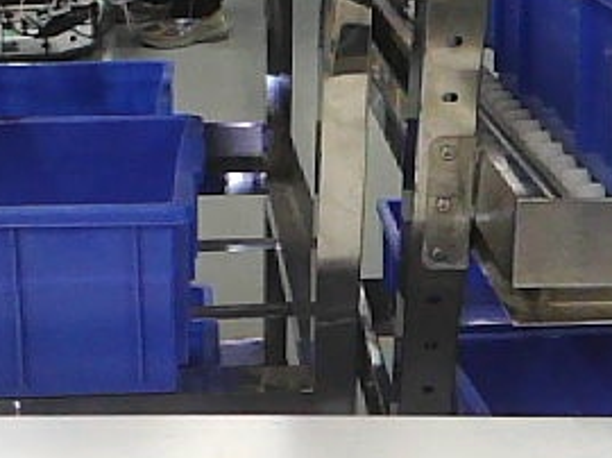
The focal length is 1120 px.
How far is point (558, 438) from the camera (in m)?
0.848
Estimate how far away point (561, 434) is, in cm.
85.3
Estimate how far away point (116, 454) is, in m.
0.825
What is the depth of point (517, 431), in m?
0.846
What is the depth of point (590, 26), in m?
0.902
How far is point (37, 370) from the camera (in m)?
0.953
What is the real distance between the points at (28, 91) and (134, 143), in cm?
46.4
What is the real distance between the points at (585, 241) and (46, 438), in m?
0.428
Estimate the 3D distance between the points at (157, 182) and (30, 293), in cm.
32.8
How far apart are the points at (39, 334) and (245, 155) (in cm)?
81.1
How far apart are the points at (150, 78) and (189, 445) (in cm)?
88.3
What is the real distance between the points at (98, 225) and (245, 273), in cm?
149.4
